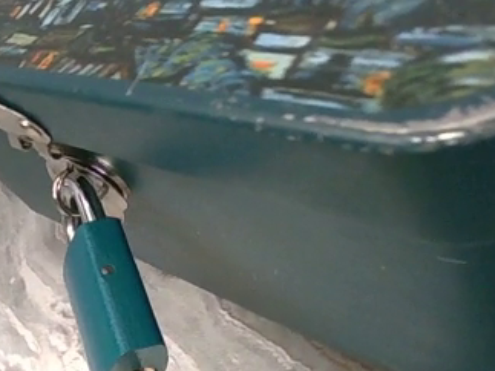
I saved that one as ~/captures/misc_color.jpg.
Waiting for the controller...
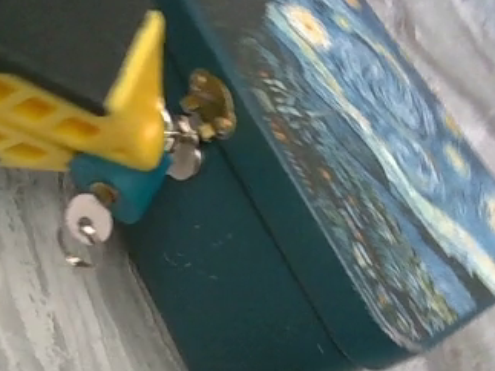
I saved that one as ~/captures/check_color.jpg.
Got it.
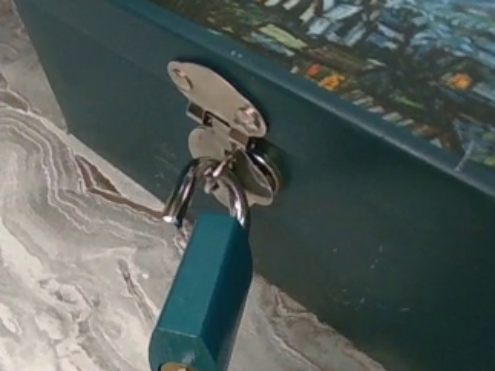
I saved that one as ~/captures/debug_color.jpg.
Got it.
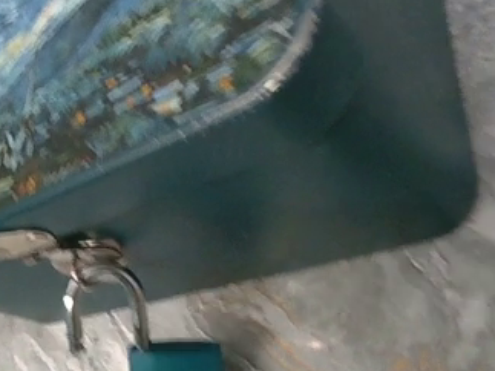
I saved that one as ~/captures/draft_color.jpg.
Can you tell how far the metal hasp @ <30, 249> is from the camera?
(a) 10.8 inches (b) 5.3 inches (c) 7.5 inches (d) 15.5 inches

b

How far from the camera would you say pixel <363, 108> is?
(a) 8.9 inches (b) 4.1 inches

b

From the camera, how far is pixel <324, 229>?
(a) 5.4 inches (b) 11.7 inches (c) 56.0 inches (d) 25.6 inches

a

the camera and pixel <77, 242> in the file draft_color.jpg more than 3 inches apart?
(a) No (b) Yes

b

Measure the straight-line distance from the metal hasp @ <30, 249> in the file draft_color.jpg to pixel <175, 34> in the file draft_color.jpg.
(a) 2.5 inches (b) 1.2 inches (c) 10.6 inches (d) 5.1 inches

a

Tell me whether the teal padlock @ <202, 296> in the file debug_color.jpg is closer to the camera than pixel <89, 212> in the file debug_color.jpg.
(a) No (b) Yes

b

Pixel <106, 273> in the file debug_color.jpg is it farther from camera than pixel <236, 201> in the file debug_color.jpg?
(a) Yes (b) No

a

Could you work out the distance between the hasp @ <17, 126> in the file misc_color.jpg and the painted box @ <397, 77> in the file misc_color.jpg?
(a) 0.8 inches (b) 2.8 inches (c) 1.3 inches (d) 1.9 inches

b

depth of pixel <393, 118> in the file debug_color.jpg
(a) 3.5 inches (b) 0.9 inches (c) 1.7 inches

a

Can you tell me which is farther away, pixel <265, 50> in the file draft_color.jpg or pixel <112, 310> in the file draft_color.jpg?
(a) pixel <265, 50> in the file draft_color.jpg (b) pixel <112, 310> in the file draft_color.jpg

b

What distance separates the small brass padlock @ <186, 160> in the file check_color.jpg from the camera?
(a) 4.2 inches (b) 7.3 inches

b

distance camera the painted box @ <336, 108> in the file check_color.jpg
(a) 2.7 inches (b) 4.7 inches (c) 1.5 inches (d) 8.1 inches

d

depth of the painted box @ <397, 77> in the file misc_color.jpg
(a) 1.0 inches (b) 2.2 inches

b

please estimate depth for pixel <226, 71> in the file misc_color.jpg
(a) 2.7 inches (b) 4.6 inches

a

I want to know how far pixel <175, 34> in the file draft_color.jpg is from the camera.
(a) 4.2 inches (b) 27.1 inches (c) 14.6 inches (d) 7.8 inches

a

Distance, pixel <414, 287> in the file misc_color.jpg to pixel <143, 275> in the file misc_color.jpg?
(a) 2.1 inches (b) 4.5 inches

b

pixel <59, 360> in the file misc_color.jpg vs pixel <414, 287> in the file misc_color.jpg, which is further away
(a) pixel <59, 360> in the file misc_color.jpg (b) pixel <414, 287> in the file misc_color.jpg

a

